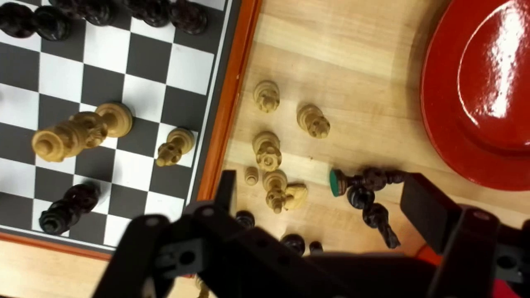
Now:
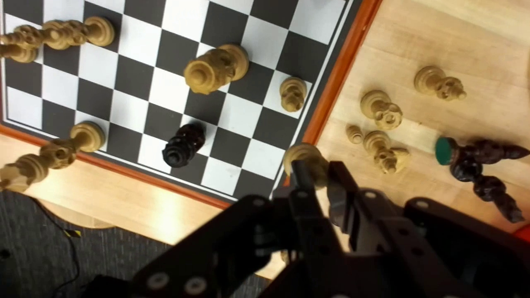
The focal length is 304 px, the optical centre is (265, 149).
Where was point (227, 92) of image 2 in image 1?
[116, 148]
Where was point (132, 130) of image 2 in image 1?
[21, 196]
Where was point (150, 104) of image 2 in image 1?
[37, 168]
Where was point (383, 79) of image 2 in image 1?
[269, 120]
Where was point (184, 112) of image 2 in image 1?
[75, 173]
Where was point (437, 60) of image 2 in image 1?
[313, 99]
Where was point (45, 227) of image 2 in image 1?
out of view
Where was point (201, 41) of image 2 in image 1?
[81, 102]
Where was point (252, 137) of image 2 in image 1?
[149, 190]
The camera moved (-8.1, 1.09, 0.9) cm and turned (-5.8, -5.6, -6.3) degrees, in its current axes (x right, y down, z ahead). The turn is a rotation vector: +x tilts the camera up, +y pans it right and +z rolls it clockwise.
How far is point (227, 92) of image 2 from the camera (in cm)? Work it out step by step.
In image 1: (116, 148)
Lens distortion: small
Without the rotation = (116, 148) rotated by (5.8, 5.6, 6.3) degrees = (153, 104)
Shift in x = 153 - 227 = -74 px
Pixels from centre = 153 - 265 = -112 px
Depth = (focal length * move right - pixels from centre * move ahead) / shift = (304 * (-8.1) - (-112) * 0.9) / (-74) = (-2462.4 - (-100.8)) / (-74) = -2361.6 / (-74) = 31.9 cm
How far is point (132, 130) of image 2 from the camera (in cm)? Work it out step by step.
In image 1: (21, 196)
Lens distortion: small
Without the rotation = (21, 196) rotated by (5.8, 5.6, 6.3) degrees = (66, 139)
Shift in x = 66 - 132 = -66 px
Pixels from centre = 66 - 265 = -199 px
Depth = (focal length * move right - pixels from centre * move ahead) / shift = (304 * (-8.1) - (-199) * 0.9) / (-66) = (-2462.4 - (-179.1)) / (-66) = -2283.3 / (-66) = 34.6 cm
